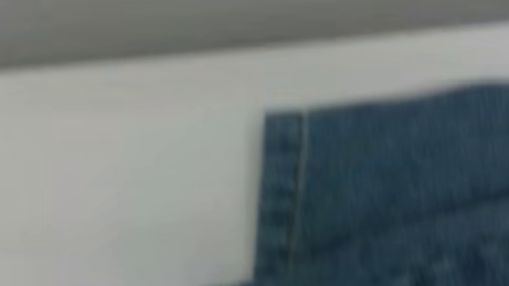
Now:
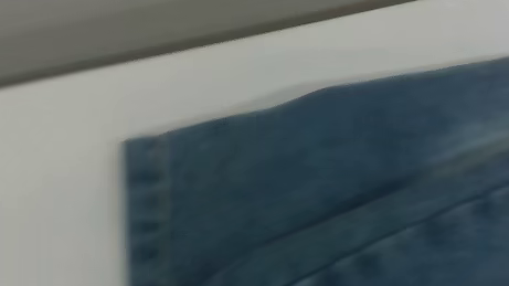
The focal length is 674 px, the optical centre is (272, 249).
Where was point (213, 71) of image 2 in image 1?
[365, 56]
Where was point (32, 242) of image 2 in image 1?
[171, 192]
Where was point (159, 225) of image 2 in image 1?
[298, 191]
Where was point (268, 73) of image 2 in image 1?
[420, 64]
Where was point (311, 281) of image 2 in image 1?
[452, 264]
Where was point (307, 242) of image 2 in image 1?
[450, 225]
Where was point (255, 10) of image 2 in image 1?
[405, 15]
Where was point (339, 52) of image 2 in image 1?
[494, 53]
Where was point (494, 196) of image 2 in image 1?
out of view
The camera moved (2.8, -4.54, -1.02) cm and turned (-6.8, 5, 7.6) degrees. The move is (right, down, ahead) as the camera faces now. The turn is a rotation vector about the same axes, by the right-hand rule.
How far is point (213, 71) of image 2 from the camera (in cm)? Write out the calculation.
In image 1: (365, 56)
Lens distortion: small
Without the rotation = (365, 56) rotated by (6.8, -5, -7.6) degrees = (276, -39)
Disparity in y = -39 - 71 = -110 px
Pixels from centre = -39 - 249 = -288 px
Depth = (focal length * move down - pixels from centre * move ahead) / disparity = (674 * (-4.54) - (-288) * (-1.02)) / (-110) = (-3059.96 - 293.76) / (-110) = -3353.72 / (-110) = 30.5 cm
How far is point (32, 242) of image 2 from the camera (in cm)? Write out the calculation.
In image 1: (171, 192)
Lens distortion: small
Without the rotation = (171, 192) rotated by (6.8, -5, -7.6) degrees = (95, 127)
Disparity in y = 127 - 242 = -115 px
Pixels from centre = 127 - 249 = -122 px
Depth = (focal length * move down - pixels from centre * move ahead) / disparity = (674 * (-4.54) - (-122) * (-1.02)) / (-115) = (-3059.96 - 124.44) / (-115) = -3184.4 / (-115) = 27.7 cm
